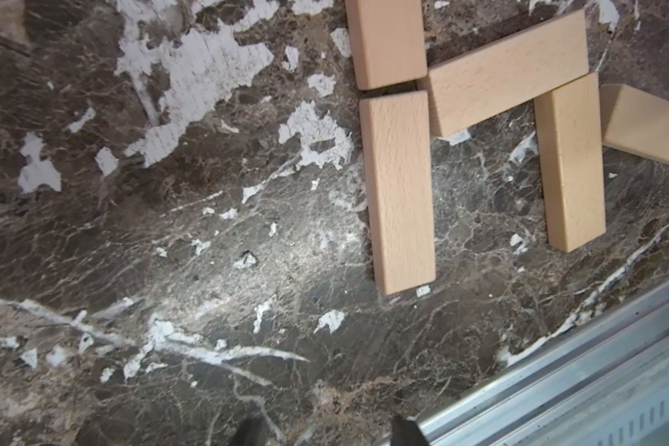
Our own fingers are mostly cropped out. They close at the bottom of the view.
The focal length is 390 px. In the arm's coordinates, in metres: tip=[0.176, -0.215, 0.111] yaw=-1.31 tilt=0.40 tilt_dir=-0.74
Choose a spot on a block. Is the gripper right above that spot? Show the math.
Block: pixel (477, 85)
Going straight down, the gripper lands at: (261, 281)
Offset right in the image ≈ 0.099 m
Offset up in the image ≈ 0.085 m
Image right, in the arm's axes = (cos(yaw), sin(yaw)) = (cos(-1.31), sin(-1.31)) = (0.258, -0.966)
Image up, in the arm's axes = (-sin(yaw), cos(yaw)) = (0.966, 0.258)
Move = offset right * image right + offset up * image up = 0.099 * (0.258, -0.966) + 0.085 * (0.966, 0.258) = (0.108, -0.074) m
Goal = tip + move = (0.176, -0.215) + (0.108, -0.074) = (0.284, -0.289) m
Length of the move = sqrt(0.108^2 + (-0.074)^2) = 0.131 m
Lined up (within 0.02 m)? 0.131 >= 0.02, so no
